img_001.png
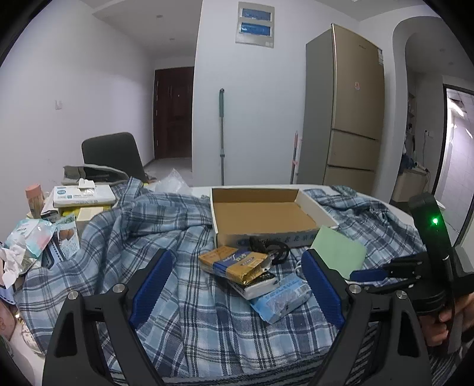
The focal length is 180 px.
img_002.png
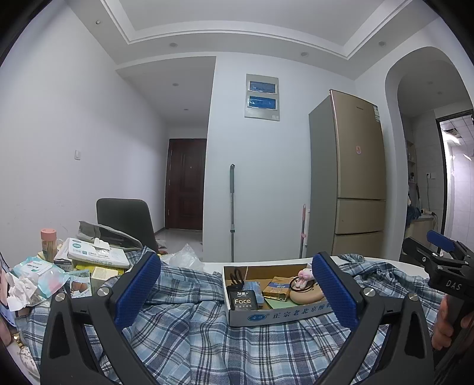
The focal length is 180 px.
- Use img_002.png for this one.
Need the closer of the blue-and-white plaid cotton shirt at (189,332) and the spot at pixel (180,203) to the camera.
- the blue-and-white plaid cotton shirt at (189,332)
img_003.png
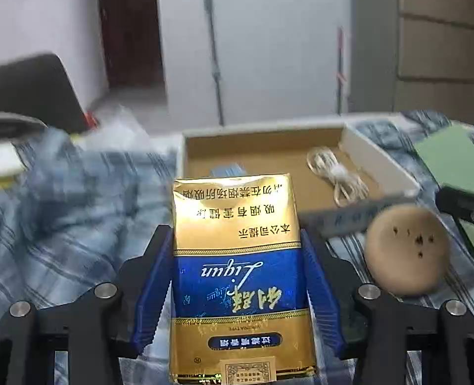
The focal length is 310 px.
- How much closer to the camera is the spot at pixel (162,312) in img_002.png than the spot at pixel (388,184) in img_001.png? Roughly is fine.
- 1.0 metres
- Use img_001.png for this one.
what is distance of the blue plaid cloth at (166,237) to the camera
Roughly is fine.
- 0.3 metres
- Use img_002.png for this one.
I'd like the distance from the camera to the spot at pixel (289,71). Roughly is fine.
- 1.5 metres
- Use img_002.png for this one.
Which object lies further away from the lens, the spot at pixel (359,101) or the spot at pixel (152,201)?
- the spot at pixel (152,201)
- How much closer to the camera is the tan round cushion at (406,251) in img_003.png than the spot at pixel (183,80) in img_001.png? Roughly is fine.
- 3.0 metres
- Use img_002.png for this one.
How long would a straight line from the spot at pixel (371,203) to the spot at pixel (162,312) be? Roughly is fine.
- 1.4 metres
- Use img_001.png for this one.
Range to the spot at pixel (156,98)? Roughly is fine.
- 3.3 metres
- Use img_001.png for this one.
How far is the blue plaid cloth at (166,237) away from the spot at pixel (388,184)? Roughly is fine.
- 1.9 metres
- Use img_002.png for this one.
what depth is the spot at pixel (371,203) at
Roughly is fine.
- 1.1 metres
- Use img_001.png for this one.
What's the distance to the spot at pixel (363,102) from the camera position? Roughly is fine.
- 0.9 metres
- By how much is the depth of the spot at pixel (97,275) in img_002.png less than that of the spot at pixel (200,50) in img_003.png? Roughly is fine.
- 1.1 metres
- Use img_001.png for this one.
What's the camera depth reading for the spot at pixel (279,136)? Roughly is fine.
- 1.4 metres
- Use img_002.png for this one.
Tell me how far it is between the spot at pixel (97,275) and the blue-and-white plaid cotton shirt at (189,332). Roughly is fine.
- 0.2 metres
